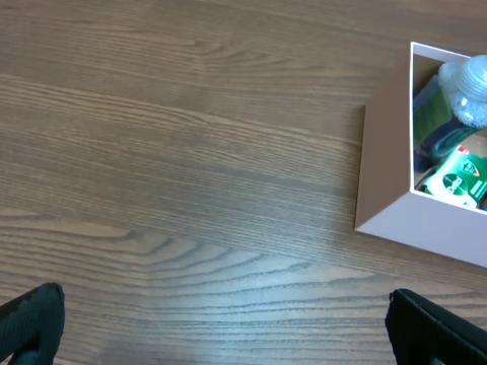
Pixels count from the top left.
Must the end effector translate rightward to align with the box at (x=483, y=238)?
Yes
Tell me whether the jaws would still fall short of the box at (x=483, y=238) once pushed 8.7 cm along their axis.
Yes
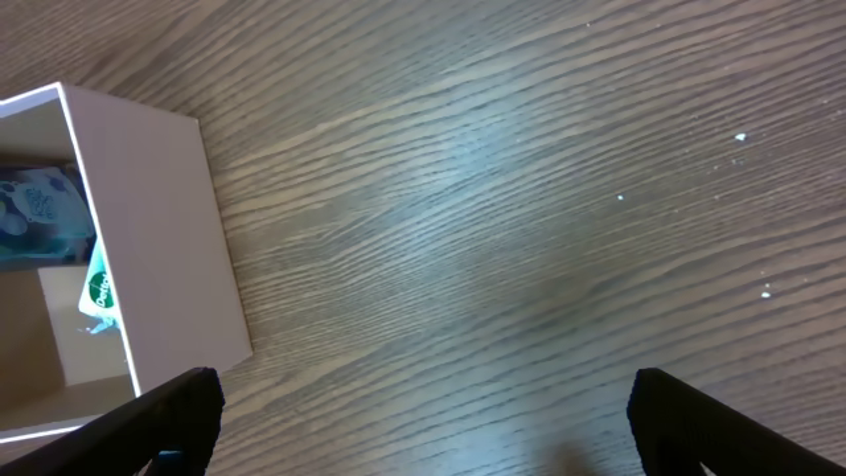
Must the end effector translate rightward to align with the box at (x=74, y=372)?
No
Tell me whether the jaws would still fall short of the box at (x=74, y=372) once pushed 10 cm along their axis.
Yes
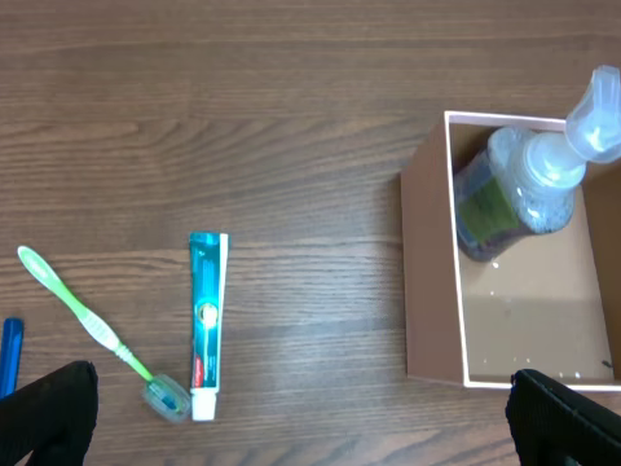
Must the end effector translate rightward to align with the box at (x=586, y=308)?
Yes
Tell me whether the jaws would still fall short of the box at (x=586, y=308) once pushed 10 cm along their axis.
Yes
